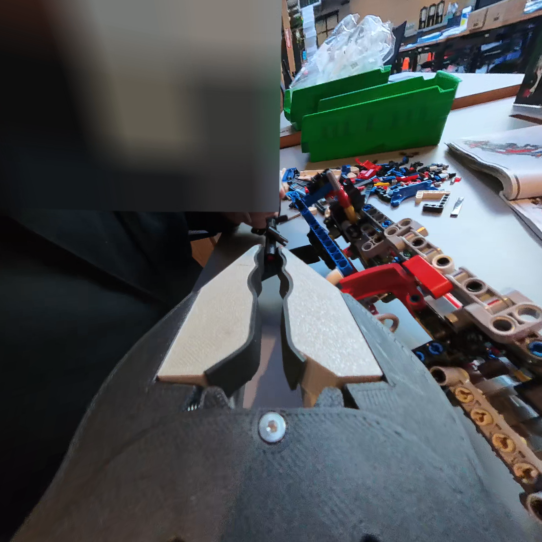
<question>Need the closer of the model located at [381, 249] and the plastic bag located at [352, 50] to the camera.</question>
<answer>the model</answer>
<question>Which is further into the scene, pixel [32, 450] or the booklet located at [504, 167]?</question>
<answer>the booklet located at [504, 167]</answer>
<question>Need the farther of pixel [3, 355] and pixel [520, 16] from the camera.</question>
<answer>pixel [520, 16]</answer>
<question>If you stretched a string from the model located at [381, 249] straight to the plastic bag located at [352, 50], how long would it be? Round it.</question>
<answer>77 cm</answer>
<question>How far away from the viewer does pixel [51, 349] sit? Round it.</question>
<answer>17 cm</answer>
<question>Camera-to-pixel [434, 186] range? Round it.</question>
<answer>35 cm</answer>
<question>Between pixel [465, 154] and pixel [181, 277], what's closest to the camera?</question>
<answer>pixel [181, 277]</answer>
